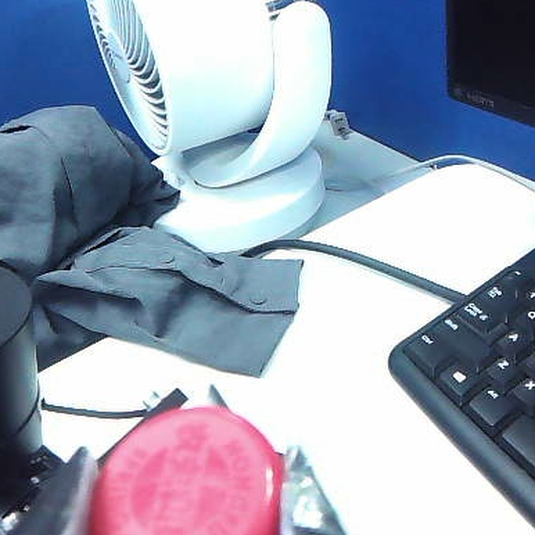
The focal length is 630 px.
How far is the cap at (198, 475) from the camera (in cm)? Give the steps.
Real size ≈ 2.7 cm
Endpoints: (99, 475), (284, 475)
Size in pixels = 284 - 99 = 185 px
Distance = focal length × real size / size in pixels = 630 × 2.7 / 185 = 9.2 cm
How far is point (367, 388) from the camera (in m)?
0.393
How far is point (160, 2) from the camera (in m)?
0.465
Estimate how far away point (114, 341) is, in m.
0.462
